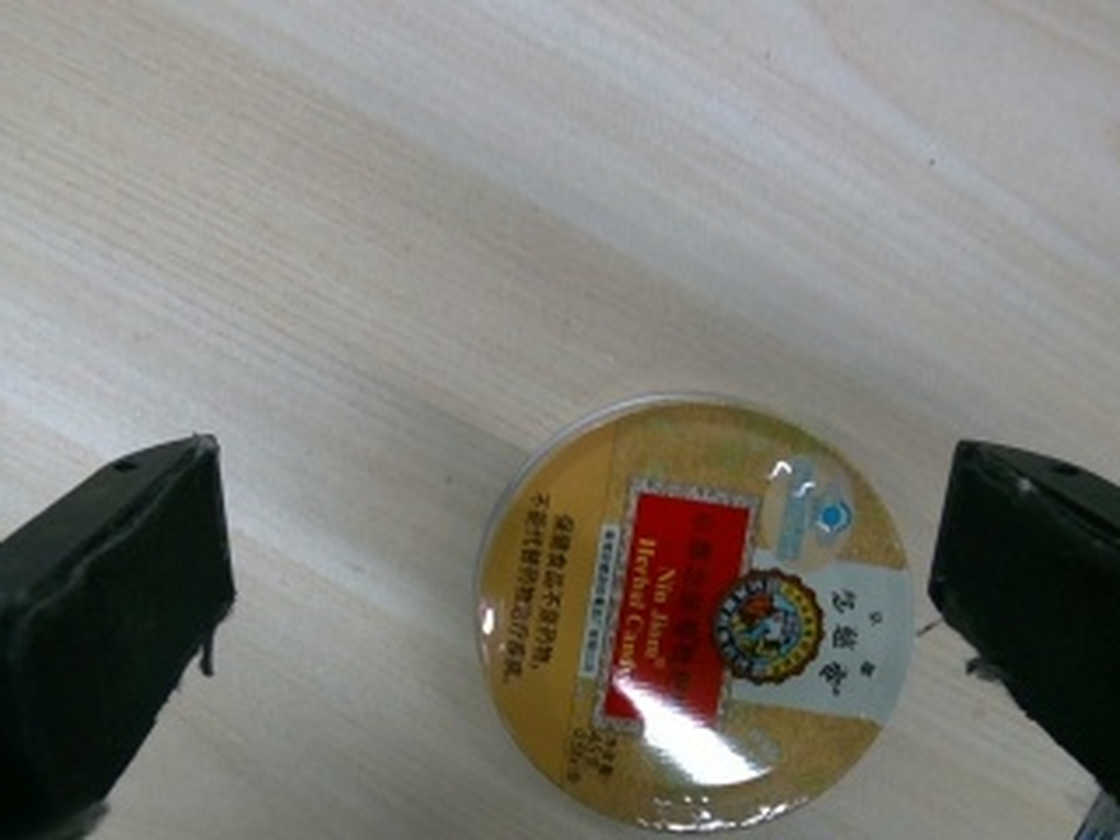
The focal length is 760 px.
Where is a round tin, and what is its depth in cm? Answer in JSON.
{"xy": [691, 621], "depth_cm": 11.5}
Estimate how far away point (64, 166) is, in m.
0.143
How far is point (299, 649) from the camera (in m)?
0.143
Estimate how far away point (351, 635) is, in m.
0.143
